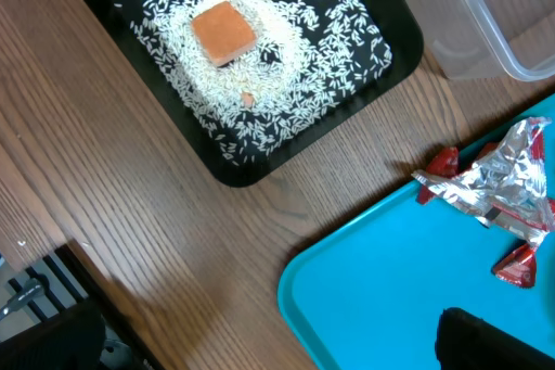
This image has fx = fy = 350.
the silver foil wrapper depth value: 28.7 centimeters
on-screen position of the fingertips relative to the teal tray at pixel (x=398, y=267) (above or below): below
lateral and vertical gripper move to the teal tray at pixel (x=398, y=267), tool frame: 11.9 centimeters right, 13.2 centimeters down
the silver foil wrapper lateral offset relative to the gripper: 18.7 centimeters right
